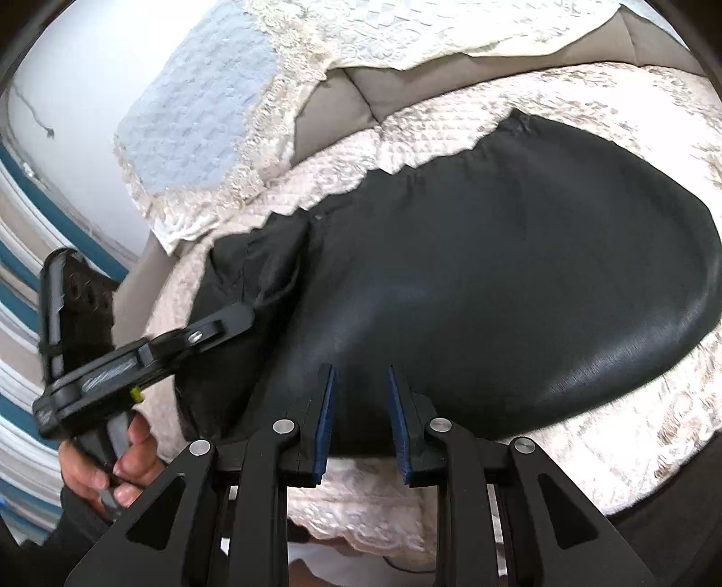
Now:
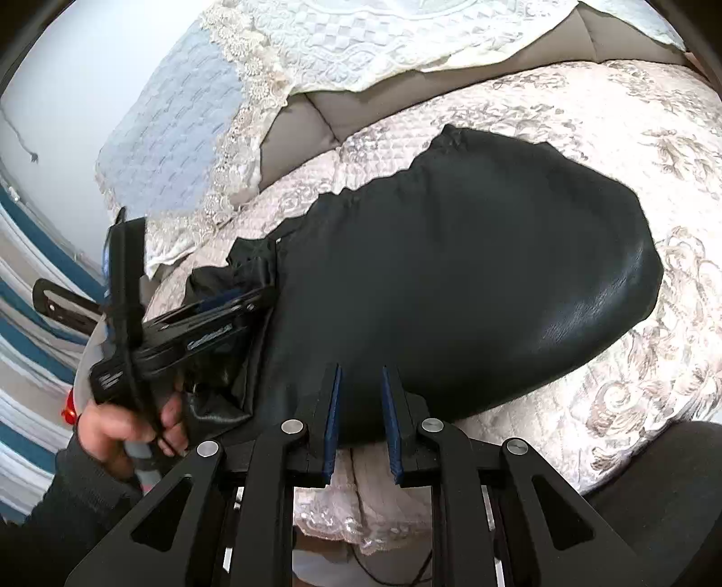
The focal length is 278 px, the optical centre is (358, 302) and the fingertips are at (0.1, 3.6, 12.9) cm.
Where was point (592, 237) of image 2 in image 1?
[673, 245]
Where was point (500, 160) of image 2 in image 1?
[574, 151]
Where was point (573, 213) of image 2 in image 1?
[655, 218]
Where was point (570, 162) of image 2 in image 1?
[644, 163]
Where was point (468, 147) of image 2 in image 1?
[539, 134]
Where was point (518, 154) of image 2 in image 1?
[593, 148]
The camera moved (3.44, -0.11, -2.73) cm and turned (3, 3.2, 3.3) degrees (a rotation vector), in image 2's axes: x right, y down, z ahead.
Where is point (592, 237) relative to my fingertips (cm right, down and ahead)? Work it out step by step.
In image 1: (673, 245)
Lens distortion: too large to triangulate
Depth ≈ 9.9 cm
Right of the camera ≈ 11.7 cm
Down from the camera ≈ -3.2 cm
Offset = (right, down, depth) − fingertips = (11.7, -3.2, 9.9) − (0.1, 3.6, 12.9) = (11.6, -6.8, -3.0) cm
Between the fingers? no
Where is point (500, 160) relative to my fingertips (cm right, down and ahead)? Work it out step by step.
In image 1: (574, 151)
Lens distortion: too large to triangulate
Depth ≈ 17.1 cm
Right of the camera ≈ 10.8 cm
Down from the camera ≈ -10.8 cm
Offset = (right, down, depth) − fingertips = (10.8, -10.8, 17.1) − (0.1, 3.6, 12.9) = (10.7, -14.4, 4.2) cm
Between the fingers? no
